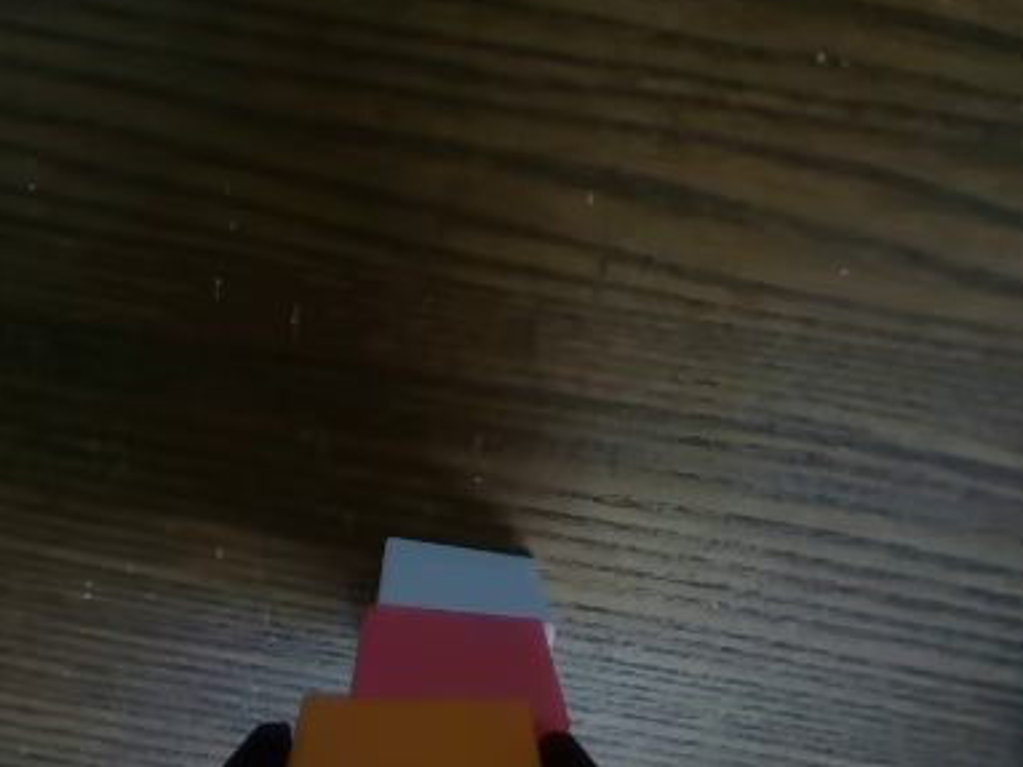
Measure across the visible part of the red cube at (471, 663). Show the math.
Physical size: about 2.5 cm
Endpoints: (362, 641), (555, 680)
Apparent size = sqrt((555 - 362)^2 + (680 - 641)^2) = 197 px
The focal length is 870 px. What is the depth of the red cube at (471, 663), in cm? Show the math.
Depth = focal length * physical size / apparent size = 870 * 2.5 / 197 = 11.0 cm
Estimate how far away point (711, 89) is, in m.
0.129
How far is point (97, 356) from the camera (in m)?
0.142
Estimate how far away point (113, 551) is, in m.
0.150
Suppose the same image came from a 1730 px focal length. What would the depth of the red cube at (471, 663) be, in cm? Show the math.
Depth = focal length * physical size / apparent size = 1730 * 2.5 / 197 = 22.0 cm
